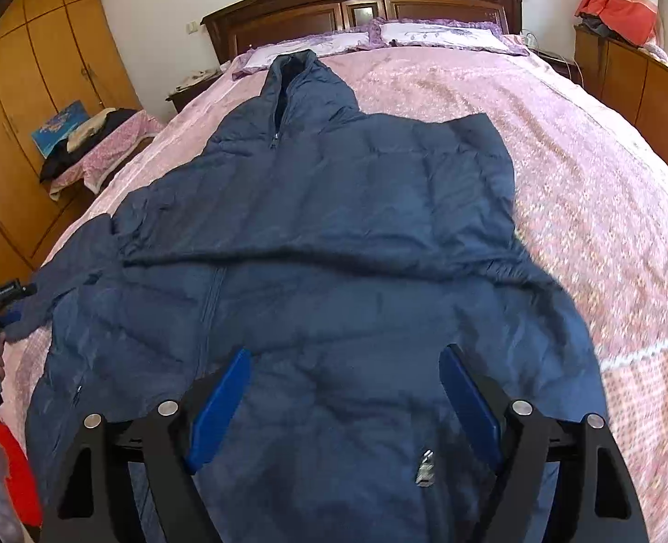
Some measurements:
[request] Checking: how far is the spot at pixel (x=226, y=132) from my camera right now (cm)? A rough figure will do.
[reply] That's 41 cm.
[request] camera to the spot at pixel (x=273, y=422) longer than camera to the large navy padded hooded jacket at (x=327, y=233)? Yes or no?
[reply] No
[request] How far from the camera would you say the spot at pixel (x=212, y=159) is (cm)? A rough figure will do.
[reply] About 39 cm from the camera.
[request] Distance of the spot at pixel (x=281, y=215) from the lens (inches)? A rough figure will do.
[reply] About 10 in from the camera.
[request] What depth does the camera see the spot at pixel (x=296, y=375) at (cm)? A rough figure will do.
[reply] The depth is 17 cm.
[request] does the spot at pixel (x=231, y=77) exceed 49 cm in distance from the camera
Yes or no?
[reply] Yes
